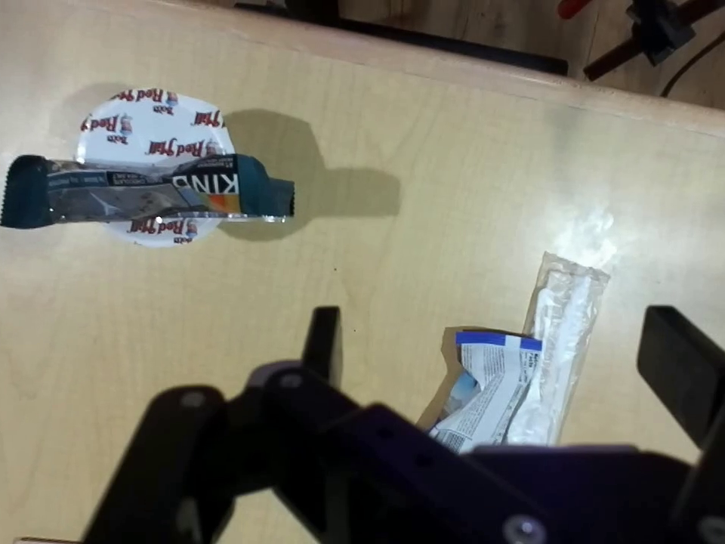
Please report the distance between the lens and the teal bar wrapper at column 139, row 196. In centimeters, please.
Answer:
Roughly 33 cm
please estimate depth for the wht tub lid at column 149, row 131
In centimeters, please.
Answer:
Roughly 34 cm
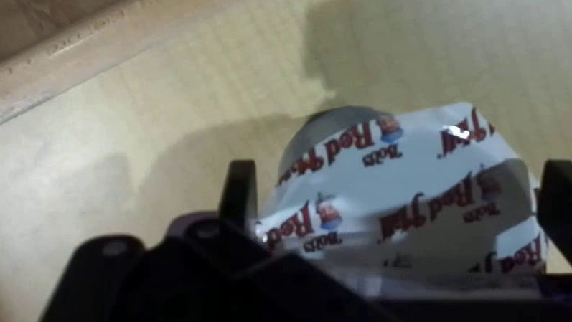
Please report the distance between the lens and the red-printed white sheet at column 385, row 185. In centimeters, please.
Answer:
Roughly 16 cm
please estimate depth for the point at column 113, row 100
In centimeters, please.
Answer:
Roughly 23 cm
